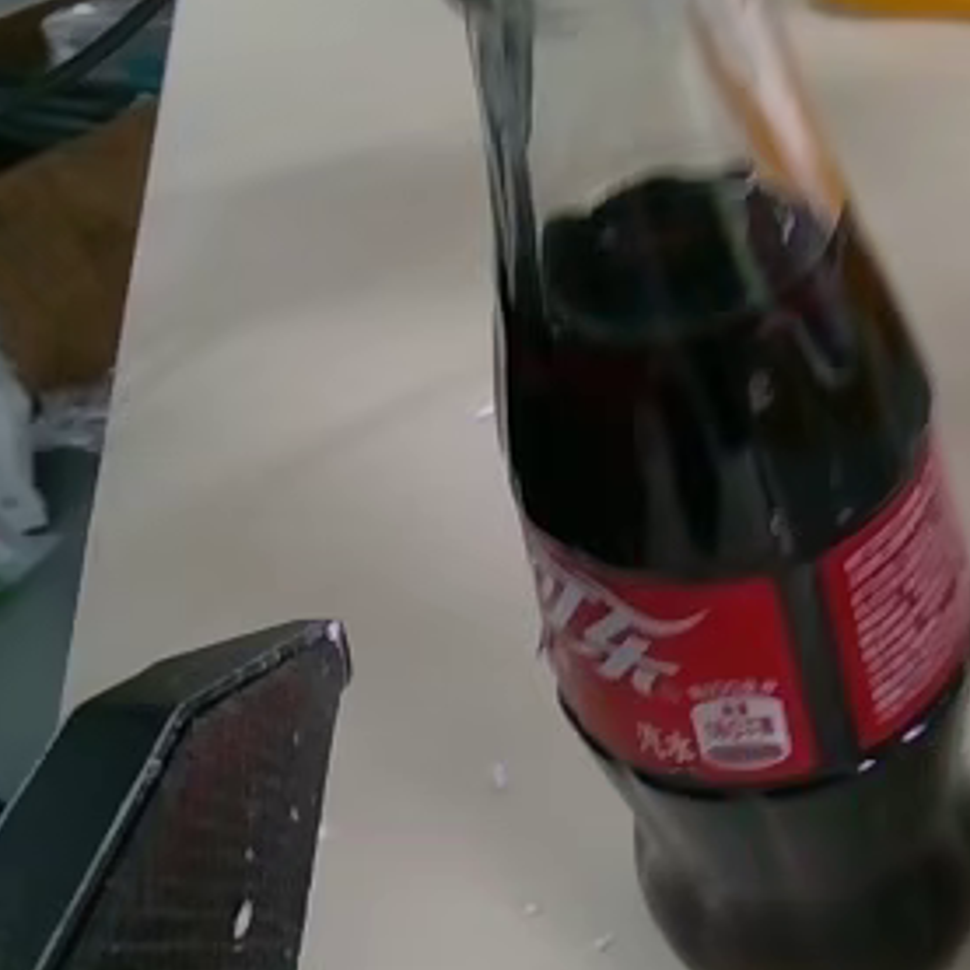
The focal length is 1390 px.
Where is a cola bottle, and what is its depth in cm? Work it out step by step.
Pixel: (754, 583)
Edge pixels: (501, 425), (903, 333)
Size in the image = √((903 − 501)² + (425 − 333)²) = 412 px
True size ≈ 4.4 cm
Depth = focal length × true size ÷ size in the image = 1390 × 4.4 ÷ 412 = 14.8 cm
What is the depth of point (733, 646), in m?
0.15
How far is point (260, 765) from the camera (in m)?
0.08
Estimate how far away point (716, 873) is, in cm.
18.4
